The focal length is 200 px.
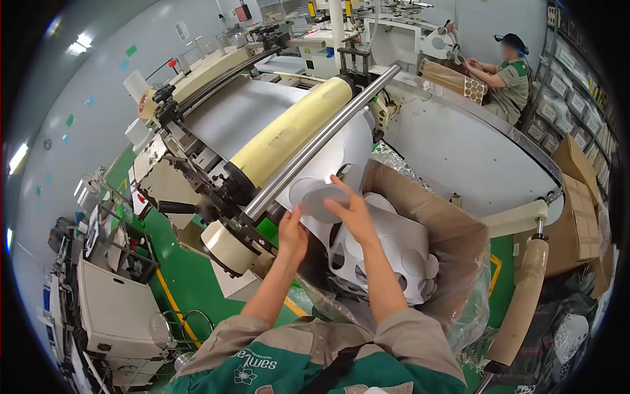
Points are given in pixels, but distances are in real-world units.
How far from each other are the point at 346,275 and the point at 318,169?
1.109ft

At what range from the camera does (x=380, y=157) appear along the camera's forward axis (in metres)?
1.442

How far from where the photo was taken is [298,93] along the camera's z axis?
636 mm

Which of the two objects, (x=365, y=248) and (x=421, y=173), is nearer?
(x=365, y=248)

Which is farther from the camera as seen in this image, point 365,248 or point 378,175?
point 378,175

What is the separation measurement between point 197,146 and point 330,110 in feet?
1.613

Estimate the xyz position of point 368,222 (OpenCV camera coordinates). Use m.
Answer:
(0.096, 0.044, 0.363)

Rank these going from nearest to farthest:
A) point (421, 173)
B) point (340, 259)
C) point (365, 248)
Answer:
point (365, 248)
point (340, 259)
point (421, 173)

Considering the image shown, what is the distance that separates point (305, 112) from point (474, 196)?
775 millimetres

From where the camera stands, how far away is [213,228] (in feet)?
1.470

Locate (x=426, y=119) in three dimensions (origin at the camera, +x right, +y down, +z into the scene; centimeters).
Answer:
(38.3, -27.5, 59.3)

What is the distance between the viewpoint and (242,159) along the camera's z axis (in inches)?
15.28

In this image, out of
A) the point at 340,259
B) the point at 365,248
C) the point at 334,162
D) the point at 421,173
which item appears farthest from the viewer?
the point at 421,173

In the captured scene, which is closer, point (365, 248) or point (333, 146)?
point (365, 248)

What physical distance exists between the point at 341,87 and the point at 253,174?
12.39 inches

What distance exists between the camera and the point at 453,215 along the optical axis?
0.620 metres

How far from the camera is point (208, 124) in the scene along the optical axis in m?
0.572

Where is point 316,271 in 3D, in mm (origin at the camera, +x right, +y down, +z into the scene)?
(0, 295, 784)

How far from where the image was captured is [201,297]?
1.968 m

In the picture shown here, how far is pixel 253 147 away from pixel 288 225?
0.174m

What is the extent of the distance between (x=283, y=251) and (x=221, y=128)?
0.427 meters

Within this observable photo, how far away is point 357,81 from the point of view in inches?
20.14

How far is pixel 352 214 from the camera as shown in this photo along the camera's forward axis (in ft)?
1.208
